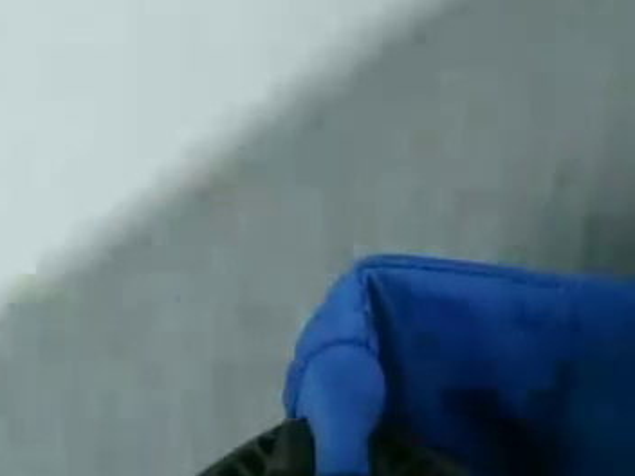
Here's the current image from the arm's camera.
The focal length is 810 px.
Distance of the spot at pixel (511, 179) from the lens?
a) 0.210m b) 0.363m c) 0.121m d) 0.070m
b) 0.363m
Quick one: depth of the spot at pixel (141, 155)?
a) 0.451m b) 0.238m
a) 0.451m
Quick one: depth of the spot at pixel (338, 439)?
a) 0.047m b) 0.202m c) 0.124m d) 0.076m
c) 0.124m
Where along the depth axis is the spot at pixel (574, 69), counting from the camera?
a) 0.793m b) 1.661m c) 0.379m
c) 0.379m
